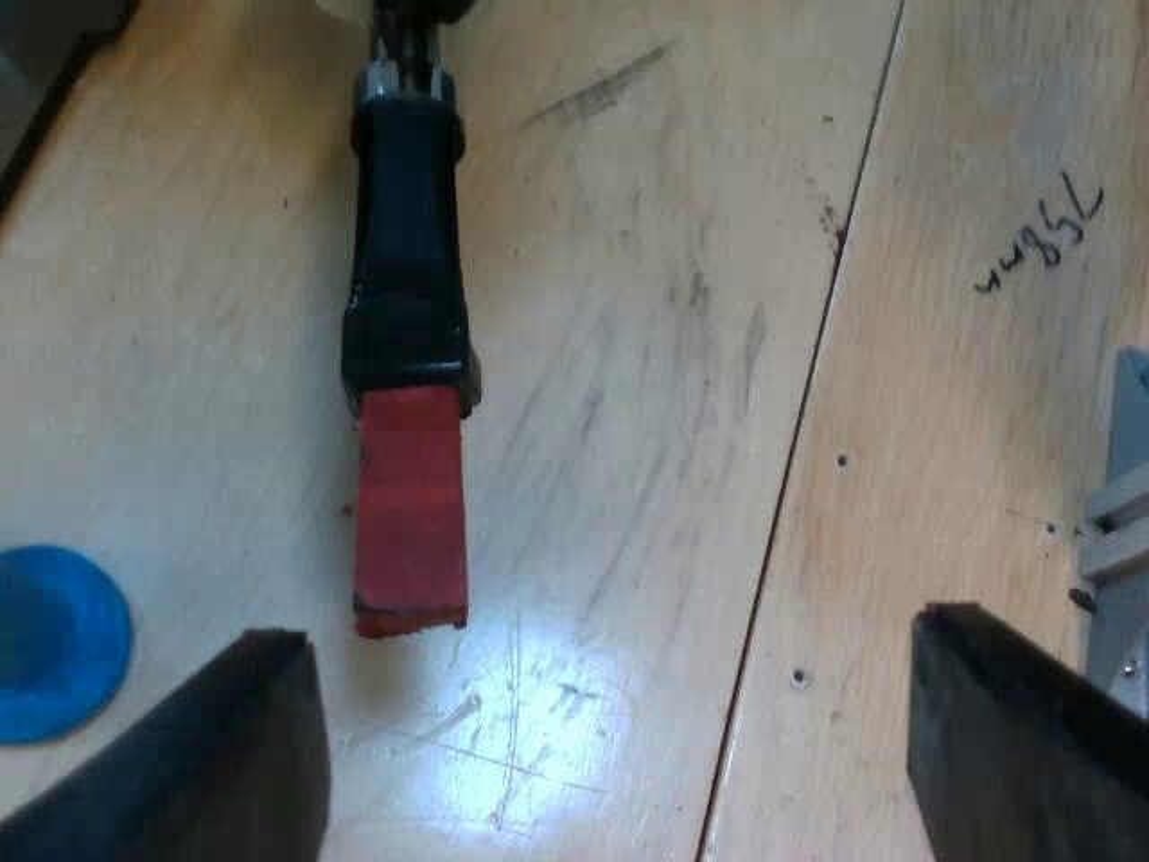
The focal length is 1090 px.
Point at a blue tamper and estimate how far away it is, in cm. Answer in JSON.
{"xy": [54, 643], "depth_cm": 27.0}
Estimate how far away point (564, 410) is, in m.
0.336
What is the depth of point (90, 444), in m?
0.311
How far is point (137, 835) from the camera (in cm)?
7.8
